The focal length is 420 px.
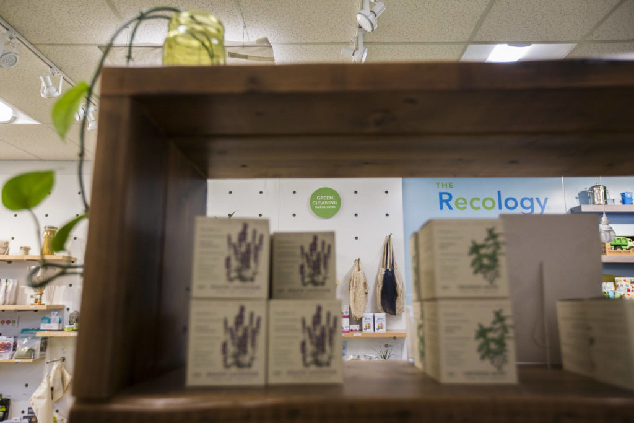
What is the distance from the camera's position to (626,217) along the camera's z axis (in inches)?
190

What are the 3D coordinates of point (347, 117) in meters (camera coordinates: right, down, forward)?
(0.06, -0.18, 0.80)

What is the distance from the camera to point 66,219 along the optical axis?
507cm

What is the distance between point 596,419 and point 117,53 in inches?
42.4

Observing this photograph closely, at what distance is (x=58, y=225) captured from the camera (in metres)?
5.09

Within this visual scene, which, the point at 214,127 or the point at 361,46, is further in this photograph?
the point at 361,46

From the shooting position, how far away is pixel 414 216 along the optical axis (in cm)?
496

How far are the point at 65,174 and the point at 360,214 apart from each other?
363 centimetres

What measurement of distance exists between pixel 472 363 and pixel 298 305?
31cm

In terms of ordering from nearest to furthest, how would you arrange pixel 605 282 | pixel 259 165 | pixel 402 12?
1. pixel 259 165
2. pixel 402 12
3. pixel 605 282

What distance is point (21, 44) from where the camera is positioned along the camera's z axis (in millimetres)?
2748

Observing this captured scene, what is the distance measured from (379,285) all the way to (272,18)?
3018 mm

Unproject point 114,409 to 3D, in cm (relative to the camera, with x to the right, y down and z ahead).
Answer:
(-30, 29, 62)

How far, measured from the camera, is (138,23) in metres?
0.80

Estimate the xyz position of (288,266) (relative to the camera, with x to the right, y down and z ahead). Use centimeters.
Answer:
(-6, 11, 83)

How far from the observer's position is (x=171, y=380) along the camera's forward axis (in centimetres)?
76

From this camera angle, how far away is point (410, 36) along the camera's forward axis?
8.83ft

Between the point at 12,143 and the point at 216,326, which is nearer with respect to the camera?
the point at 216,326

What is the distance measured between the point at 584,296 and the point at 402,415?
1.95 feet

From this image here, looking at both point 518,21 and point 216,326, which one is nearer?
point 216,326

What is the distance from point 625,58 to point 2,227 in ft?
20.2

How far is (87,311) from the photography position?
65 centimetres

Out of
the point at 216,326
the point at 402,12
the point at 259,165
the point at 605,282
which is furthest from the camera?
the point at 605,282
